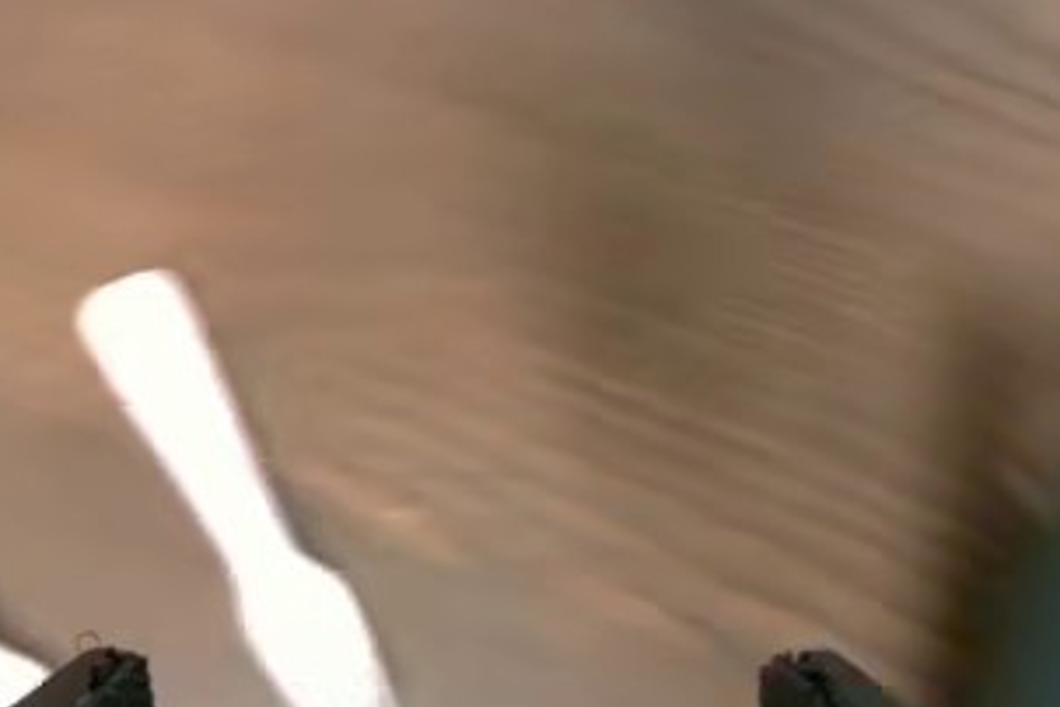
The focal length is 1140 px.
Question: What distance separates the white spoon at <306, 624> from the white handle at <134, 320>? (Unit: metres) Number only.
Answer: 0.113

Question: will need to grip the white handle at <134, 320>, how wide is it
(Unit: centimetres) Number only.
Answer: 2.9

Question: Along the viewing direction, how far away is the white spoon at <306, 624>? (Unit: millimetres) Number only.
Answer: 341

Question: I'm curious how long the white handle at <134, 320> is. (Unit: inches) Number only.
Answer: 4.2

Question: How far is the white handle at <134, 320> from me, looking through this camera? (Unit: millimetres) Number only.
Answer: 370

